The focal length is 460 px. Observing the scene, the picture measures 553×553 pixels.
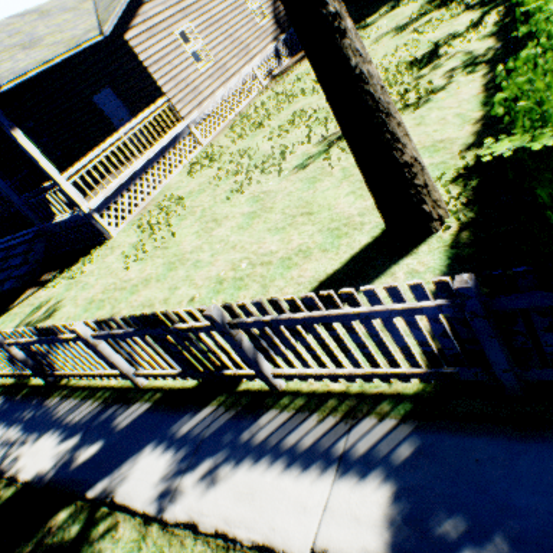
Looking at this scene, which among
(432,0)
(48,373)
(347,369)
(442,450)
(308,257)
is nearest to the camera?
(442,450)

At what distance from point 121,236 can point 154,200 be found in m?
1.71

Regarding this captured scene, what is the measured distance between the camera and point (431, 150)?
23.8ft

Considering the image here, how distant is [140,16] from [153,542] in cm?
1534

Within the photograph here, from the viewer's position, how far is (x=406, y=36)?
13359 mm

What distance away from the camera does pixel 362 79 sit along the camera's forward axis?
466 centimetres

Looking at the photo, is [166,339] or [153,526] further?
[166,339]

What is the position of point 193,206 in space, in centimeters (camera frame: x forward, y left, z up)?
(1181, 203, 181)

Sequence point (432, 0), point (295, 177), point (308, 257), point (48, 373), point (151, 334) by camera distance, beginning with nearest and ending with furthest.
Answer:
point (151, 334)
point (308, 257)
point (48, 373)
point (295, 177)
point (432, 0)

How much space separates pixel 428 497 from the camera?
3.39m

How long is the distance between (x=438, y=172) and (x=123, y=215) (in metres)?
11.0

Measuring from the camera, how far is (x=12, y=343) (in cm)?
780

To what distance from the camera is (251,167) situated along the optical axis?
11709 mm

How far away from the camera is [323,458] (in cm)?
415

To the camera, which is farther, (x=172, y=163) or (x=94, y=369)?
(x=172, y=163)

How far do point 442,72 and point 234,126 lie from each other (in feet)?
28.2

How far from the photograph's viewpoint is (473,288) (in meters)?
2.94

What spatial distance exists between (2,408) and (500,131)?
369 inches

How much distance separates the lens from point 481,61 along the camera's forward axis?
884 centimetres

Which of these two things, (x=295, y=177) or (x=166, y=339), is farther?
(x=295, y=177)

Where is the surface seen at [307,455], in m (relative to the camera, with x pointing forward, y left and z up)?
(4.27, -0.30, -1.57)

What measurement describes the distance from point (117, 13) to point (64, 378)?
10989mm

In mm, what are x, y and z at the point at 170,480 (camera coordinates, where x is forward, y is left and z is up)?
(5058, 1030, -2026)
